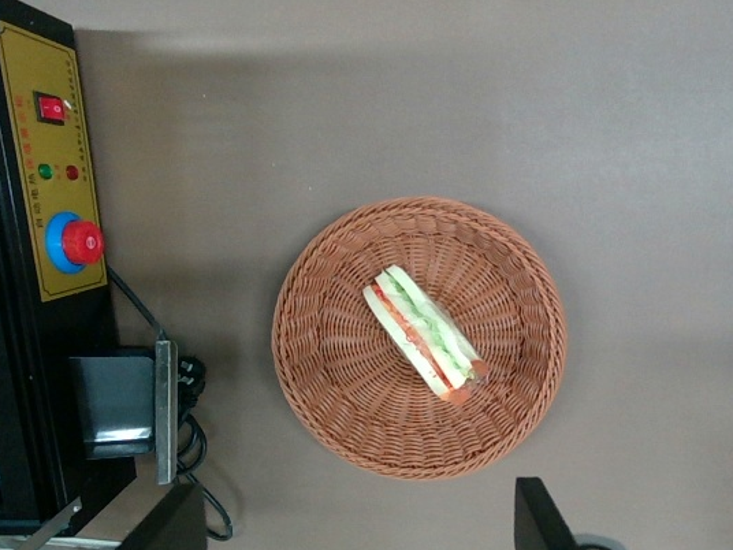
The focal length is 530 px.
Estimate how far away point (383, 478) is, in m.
0.623
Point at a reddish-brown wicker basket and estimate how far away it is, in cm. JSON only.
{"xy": [353, 389], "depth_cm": 58.6}
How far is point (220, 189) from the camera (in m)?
0.553
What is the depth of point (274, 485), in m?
0.627
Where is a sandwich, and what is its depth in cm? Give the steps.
Location: (423, 331)
Opposite edges: (402, 352), (448, 317)
Size in pixels = √((448 - 402)² + (352 - 317)²) = 58 px
Physical size ≈ 5.4 cm
Distance = focal length × physical size / size in pixels = 530 × 5.4 / 58 = 49.3 cm
